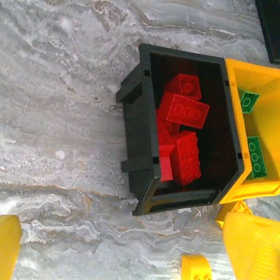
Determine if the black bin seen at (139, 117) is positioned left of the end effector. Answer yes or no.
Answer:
no
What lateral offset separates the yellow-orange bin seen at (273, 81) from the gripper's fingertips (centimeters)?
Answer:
right by 22.5 centimeters
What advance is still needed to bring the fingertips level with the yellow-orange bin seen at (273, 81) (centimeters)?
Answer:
27.1 centimeters
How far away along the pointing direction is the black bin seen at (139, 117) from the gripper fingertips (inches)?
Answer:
6.8 inches
